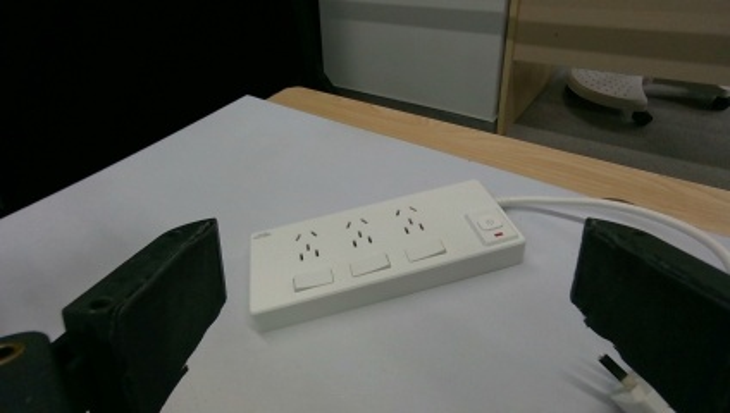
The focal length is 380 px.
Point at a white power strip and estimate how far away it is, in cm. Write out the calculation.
Pixel: (350, 258)
Edges: (251, 284), (508, 220)
Span in pixels = √((508 - 251)² + (284 - 220)²) = 265 px
Physical span ≈ 20.7 cm
Depth = focal length · physical span / span in pixels = 380 · 20.7 / 265 = 29.7 cm
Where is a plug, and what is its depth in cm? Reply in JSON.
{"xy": [634, 396], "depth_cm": 19.3}
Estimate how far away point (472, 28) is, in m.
1.342
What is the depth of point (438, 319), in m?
0.270
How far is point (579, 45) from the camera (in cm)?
121.2
